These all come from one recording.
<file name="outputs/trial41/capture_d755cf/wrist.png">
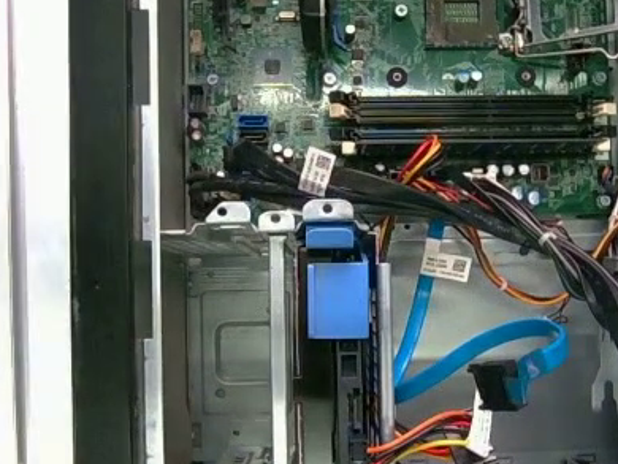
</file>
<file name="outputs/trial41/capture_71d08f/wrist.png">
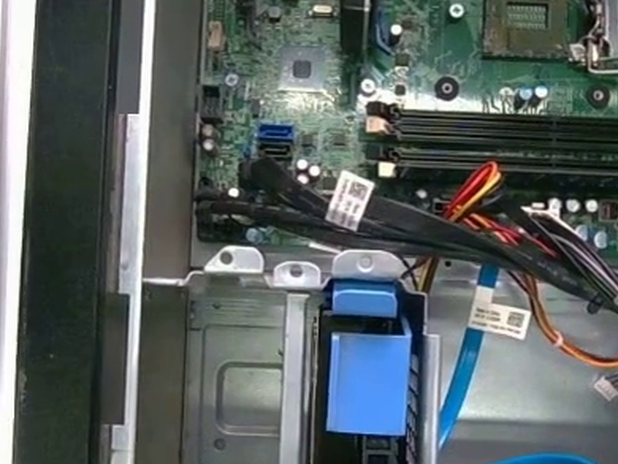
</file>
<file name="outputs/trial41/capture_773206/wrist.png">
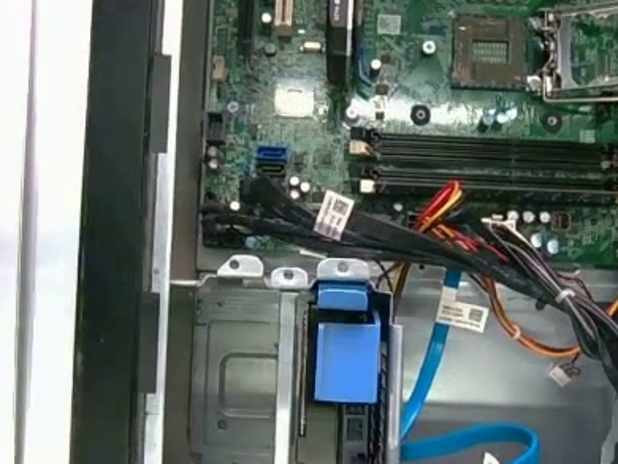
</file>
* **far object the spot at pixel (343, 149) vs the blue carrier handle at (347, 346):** spot at pixel (343, 149)
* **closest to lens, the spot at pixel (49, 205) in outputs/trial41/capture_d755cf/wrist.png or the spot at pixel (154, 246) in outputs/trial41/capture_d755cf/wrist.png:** spot at pixel (154, 246) in outputs/trial41/capture_d755cf/wrist.png
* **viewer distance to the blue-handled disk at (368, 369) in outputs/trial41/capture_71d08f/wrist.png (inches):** 6.4
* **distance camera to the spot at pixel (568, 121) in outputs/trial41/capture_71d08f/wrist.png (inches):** 11.8
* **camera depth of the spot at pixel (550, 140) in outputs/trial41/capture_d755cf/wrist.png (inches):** 13.0
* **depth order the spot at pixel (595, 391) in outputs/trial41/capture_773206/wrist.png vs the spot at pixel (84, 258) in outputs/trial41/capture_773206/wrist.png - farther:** spot at pixel (595, 391) in outputs/trial41/capture_773206/wrist.png
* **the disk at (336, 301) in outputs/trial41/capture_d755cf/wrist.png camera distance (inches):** 8.5
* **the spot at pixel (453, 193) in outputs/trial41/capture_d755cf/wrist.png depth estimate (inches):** 12.0
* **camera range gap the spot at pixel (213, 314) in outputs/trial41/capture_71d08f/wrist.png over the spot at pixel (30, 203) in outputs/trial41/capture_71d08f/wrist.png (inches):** 6.6
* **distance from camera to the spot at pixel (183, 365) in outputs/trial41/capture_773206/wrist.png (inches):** 13.1
